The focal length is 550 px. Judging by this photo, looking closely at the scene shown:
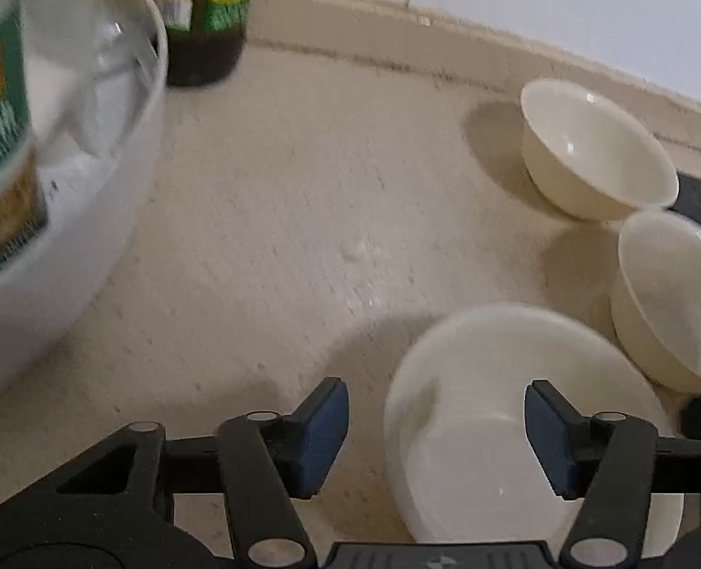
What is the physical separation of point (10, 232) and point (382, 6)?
28.3cm

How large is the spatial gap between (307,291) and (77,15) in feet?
0.519

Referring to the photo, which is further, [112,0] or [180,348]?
[112,0]

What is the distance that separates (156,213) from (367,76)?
0.185 meters

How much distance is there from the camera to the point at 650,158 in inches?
12.52

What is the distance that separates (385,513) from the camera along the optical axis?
0.188 m

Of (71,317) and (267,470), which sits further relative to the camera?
(71,317)

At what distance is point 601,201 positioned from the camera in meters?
0.279

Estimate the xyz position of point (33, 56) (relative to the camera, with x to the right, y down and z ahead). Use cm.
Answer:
(-13.8, -9.2, 18.7)

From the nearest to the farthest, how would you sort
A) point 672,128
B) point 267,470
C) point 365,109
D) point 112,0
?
point 267,470, point 112,0, point 365,109, point 672,128

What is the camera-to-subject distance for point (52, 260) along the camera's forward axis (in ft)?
0.539

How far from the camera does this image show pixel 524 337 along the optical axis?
8.02 inches

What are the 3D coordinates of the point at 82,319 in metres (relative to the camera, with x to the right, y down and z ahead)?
(-0.111, 0.015, 0.205)

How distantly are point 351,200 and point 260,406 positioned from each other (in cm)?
12.3

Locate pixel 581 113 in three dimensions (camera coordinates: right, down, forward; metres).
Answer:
(0.156, -0.118, 0.337)

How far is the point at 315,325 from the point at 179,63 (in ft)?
0.570

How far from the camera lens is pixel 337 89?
33.7 cm

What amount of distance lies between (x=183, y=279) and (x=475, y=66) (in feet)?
0.880

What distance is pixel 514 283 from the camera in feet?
0.895

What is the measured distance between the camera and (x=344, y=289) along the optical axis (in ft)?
0.808

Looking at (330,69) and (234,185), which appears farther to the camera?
(330,69)

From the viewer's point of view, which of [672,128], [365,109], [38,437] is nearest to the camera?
[38,437]

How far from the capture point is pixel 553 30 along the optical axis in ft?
1.187
